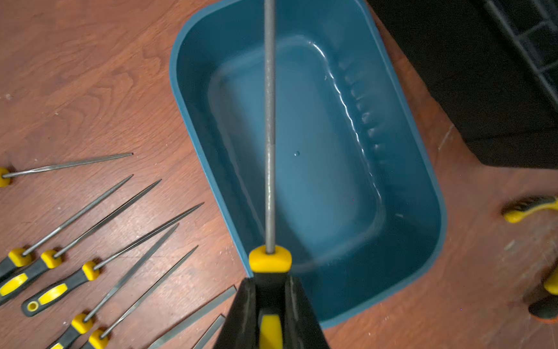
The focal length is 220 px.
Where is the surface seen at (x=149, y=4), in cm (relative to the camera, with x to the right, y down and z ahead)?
(-13.1, -16.1, 21.3)

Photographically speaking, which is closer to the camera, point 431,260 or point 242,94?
point 431,260

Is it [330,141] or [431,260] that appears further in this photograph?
[330,141]

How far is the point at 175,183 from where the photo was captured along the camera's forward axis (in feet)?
0.716

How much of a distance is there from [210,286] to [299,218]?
112 millimetres

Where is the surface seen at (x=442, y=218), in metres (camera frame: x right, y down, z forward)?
(0.133, 0.033, 0.180)

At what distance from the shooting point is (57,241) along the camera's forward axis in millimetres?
207

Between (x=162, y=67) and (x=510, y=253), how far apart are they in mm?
444

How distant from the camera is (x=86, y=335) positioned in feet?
0.691

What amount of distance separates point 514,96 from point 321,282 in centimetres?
21.2

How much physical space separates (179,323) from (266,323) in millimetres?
192

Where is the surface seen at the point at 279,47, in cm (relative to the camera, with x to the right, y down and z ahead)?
(0.0, -12.4, 22.5)

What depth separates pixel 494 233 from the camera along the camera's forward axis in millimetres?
265

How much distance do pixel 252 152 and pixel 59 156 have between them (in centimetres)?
18.7

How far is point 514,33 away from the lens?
0.456 ft

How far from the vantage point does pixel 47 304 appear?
19.5 cm

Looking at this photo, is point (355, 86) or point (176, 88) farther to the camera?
point (355, 86)

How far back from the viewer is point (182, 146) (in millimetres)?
219

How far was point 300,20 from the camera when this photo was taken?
0.689 ft

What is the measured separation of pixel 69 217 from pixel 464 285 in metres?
0.435

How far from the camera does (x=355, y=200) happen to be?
0.237 m
